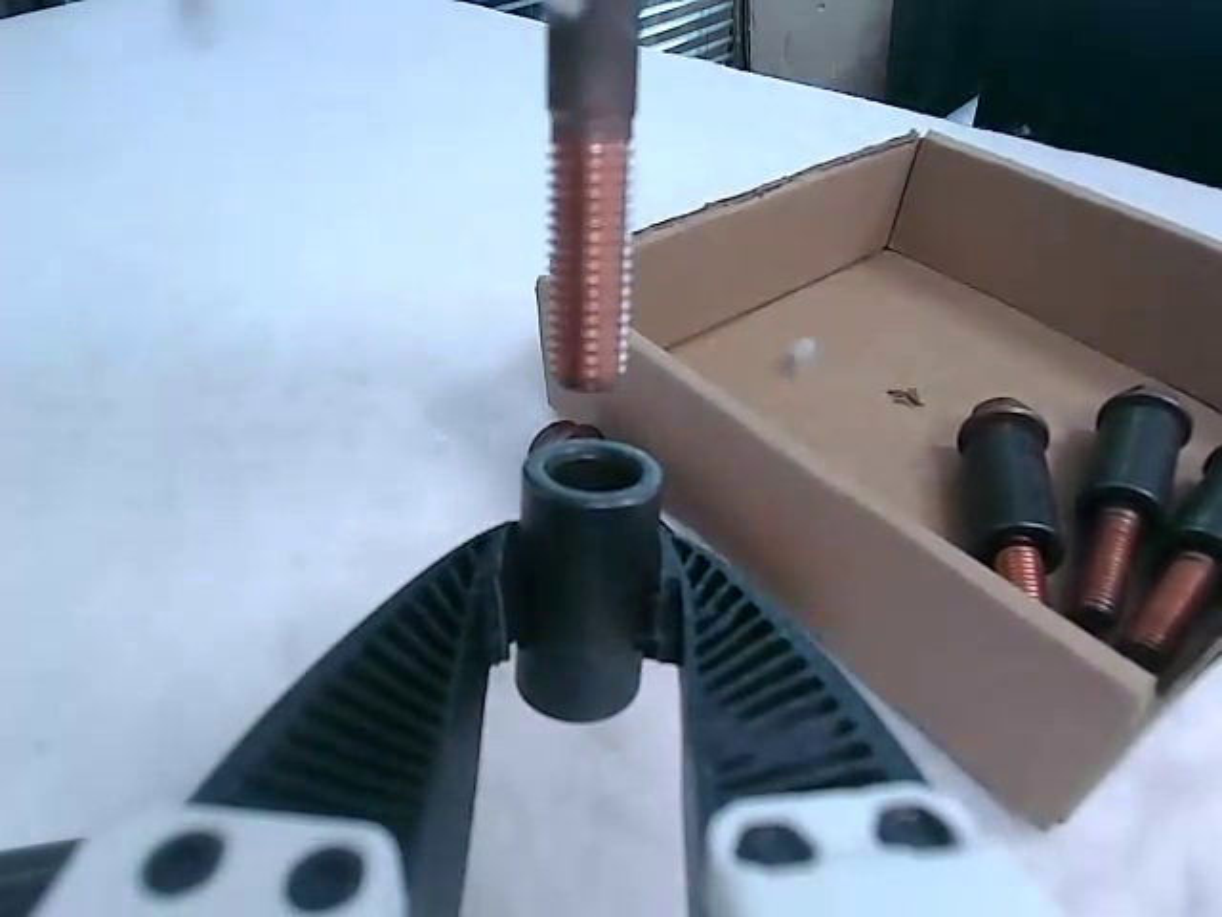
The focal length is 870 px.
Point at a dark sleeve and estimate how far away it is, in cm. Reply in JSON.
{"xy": [587, 595], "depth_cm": 12.0}
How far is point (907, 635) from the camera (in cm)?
16.3
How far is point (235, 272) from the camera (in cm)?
34.0
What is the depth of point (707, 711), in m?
0.095
